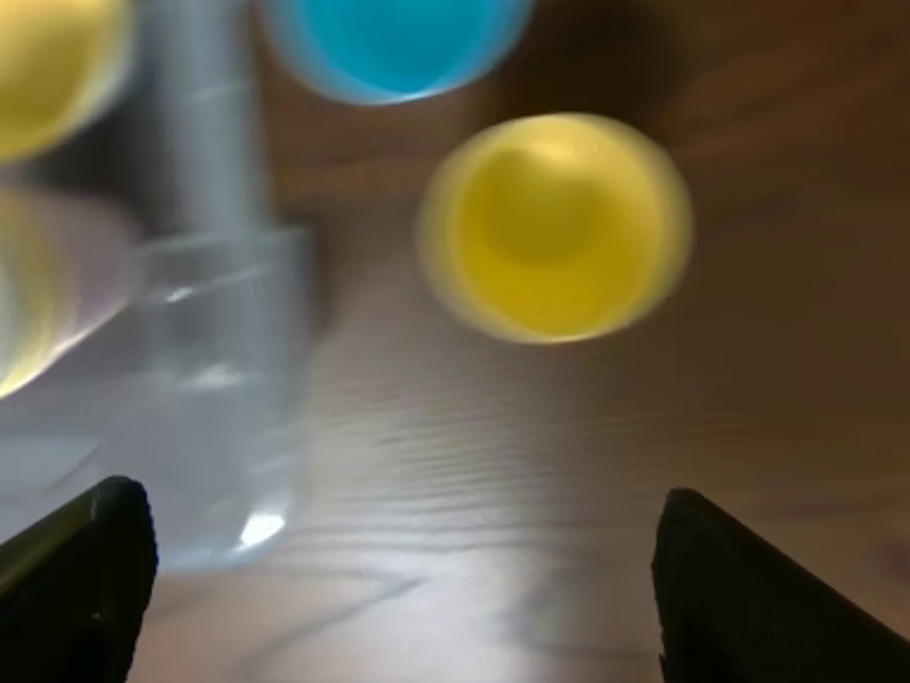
Question: On a round trip from its current spot to the yellow cup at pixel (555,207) and back, does the gripper's return leg head left in the camera view?
Answer: yes

Question: Seen from the camera, would moving rightward make the gripper's sideways miss of the yellow cup worse?
Answer: no

